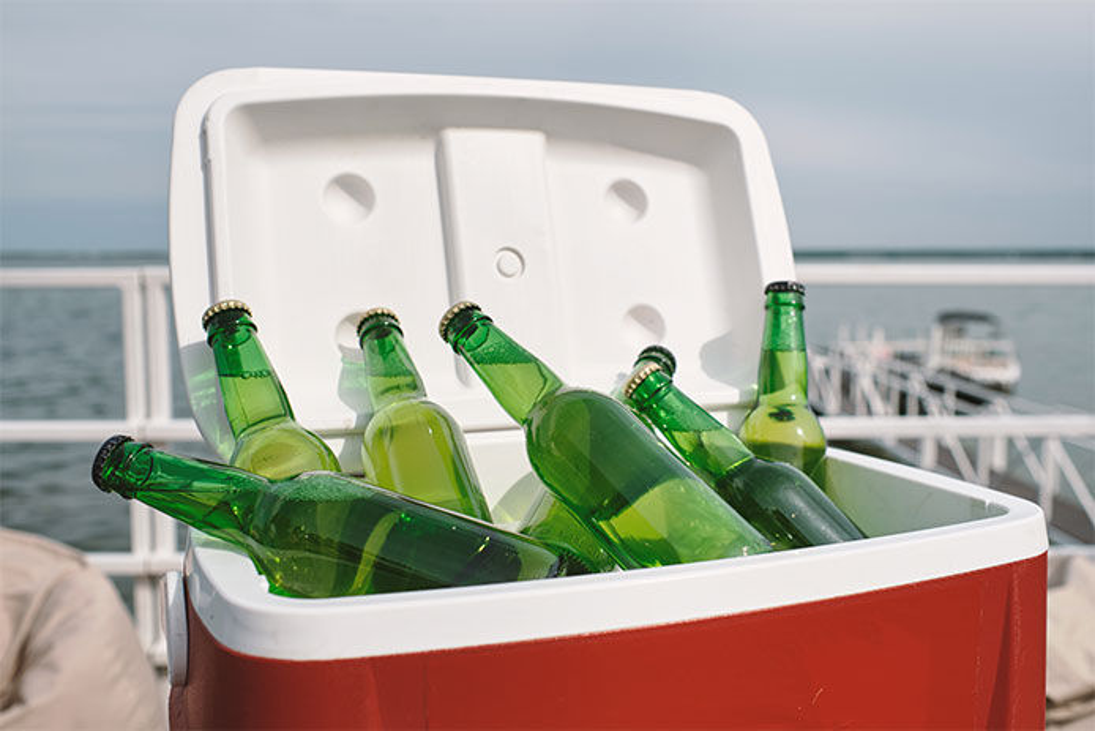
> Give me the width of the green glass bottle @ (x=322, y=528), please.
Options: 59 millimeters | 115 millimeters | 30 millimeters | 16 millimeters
59 millimeters
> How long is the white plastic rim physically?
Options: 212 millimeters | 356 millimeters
356 millimeters
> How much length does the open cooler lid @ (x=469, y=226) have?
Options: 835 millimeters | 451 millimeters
451 millimeters
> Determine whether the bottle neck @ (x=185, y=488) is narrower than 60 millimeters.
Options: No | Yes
Yes
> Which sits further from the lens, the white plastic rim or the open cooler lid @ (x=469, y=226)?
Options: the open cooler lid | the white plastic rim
the open cooler lid
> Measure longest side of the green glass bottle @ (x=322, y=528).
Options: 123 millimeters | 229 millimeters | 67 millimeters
229 millimeters
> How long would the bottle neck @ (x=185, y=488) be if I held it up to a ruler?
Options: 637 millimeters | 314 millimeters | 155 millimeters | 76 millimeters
76 millimeters
